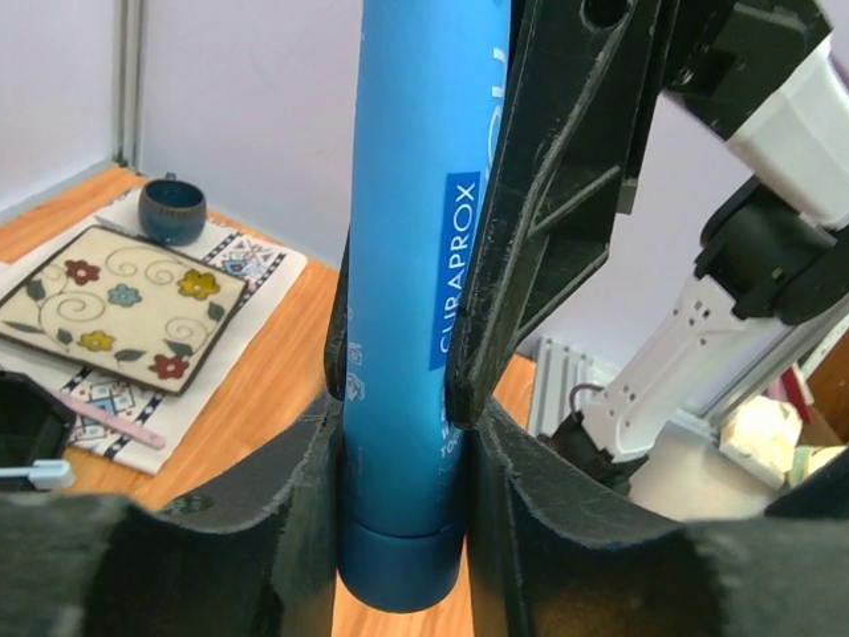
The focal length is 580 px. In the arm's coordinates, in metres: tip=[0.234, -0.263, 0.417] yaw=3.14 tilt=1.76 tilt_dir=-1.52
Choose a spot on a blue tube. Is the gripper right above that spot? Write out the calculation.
Blue tube: at (434, 40)
Going straight down, the gripper lands at: (405, 391)
Offset right in the picture ≈ -0.021 m (measured parallel to the ground, though from here the point appears right of the landing spot)
Offset up in the picture ≈ -0.012 m (measured parallel to the ground, though from here the point appears above the landing spot)
Picture right, in the arm's axes = (cos(yaw), sin(yaw)) = (cos(3.14), sin(3.14)) = (-1.000, 0.002)
Picture up, in the arm's axes = (-sin(yaw), cos(yaw)) = (-0.002, -1.000)
Move = offset right * picture right + offset up * picture up = -0.021 * (-1.000, 0.002) + (-0.012) * (-0.002, -1.000) = (0.021, 0.012) m
Goal = tip + move = (0.234, -0.263) + (0.021, 0.012) = (0.255, -0.251) m
Length of the move = sqrt(0.021^2 + 0.012^2) = 0.024 m
Lined up (within 0.02 m)? 0.024 >= 0.02, so no
